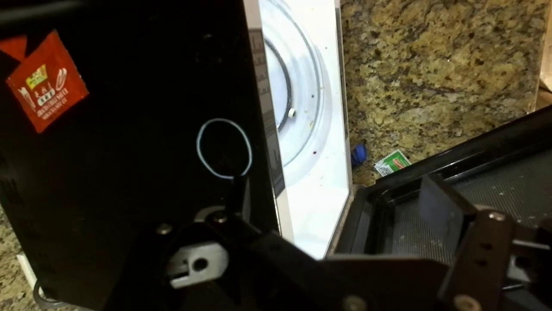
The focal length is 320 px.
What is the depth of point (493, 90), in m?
0.38
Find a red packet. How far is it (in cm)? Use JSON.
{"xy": [45, 82], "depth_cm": 22.7}
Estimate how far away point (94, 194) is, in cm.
25.8
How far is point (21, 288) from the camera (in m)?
0.41
